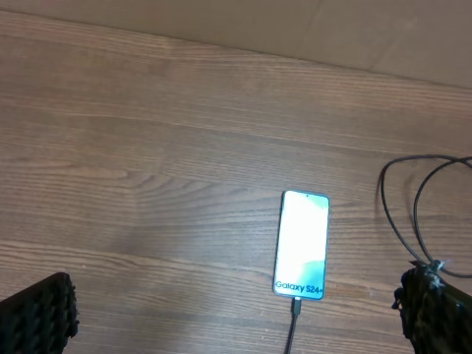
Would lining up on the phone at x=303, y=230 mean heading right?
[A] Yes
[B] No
[A]

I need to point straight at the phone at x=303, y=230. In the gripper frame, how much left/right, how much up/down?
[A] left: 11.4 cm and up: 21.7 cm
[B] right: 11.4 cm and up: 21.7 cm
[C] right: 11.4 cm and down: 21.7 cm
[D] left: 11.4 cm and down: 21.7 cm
[C]

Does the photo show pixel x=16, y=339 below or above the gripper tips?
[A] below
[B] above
[A]

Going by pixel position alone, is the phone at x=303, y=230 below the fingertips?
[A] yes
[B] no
[B]

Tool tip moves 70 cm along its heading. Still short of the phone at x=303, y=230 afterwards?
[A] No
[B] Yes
[A]

